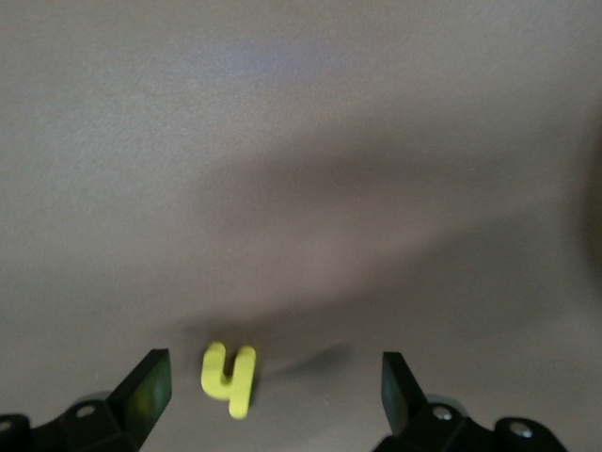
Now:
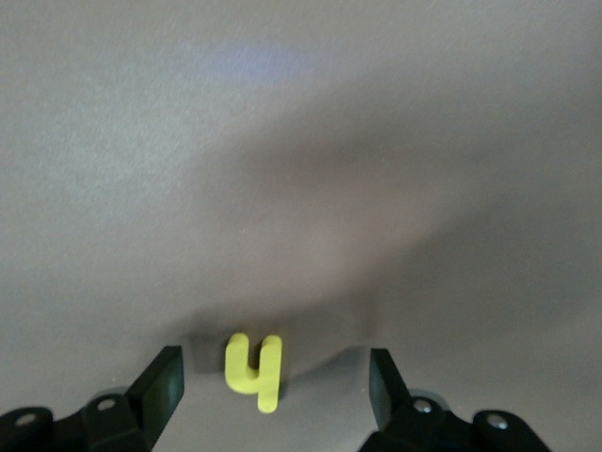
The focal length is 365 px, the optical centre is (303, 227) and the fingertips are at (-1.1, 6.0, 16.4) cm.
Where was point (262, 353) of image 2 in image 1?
[237, 362]
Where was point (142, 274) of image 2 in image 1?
[134, 281]
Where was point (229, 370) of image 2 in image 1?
[206, 377]
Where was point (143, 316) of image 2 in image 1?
[131, 320]
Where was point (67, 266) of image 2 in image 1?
[63, 269]
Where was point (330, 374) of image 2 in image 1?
[300, 381]
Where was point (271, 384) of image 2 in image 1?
[243, 391]
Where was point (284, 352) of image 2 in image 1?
[257, 361]
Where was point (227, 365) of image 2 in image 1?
[203, 372]
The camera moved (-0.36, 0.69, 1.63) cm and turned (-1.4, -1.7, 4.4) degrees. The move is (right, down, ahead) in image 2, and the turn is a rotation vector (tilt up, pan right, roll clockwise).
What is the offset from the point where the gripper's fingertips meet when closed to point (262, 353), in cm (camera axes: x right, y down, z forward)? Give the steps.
In image 1: (237, 362)
Lens distortion: small
With the camera's turn undone = (237, 362) rotated by (1.4, 1.7, -4.4) degrees = (259, 356)
Disparity in x = 259 - 262 = -3 px, too small to triangulate
Estimated depth ~ 15.1 cm
Right of the camera = (x - centre x) * depth / focal length = (262 - 303) * 15.1 / 365 = -1.7 cm
Down from the camera = (y - centre y) * depth / focal length = (353 - 227) * 15.1 / 365 = 5.2 cm
From the fingertips = (right, down, depth) - fingertips = (-1.7, 5.2, 15.1) - (-1.1, 6.0, 16.4) = (-0.6, -0.8, -1.3) cm
Between the fingers? yes
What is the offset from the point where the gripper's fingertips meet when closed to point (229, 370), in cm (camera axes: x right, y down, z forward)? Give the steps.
In image 1: (206, 377)
Lens distortion: small
With the camera's turn undone = (206, 377) rotated by (1.4, 1.7, -4.4) degrees = (230, 372)
Disparity in y = 372 - 370 = 2 px, too small to triangulate
Estimated depth ~ 15.3 cm
Right of the camera = (x - centre x) * depth / focal length = (229 - 303) * 15.3 / 365 = -3.1 cm
Down from the camera = (y - centre y) * depth / focal length = (370 - 227) * 15.3 / 365 = 6.0 cm
From the fingertips = (right, down, depth) - fingertips = (-3.1, 6.0, 15.3) - (-1.1, 6.0, 16.4) = (-2.0, 0.0, -1.1) cm
Between the fingers? maybe
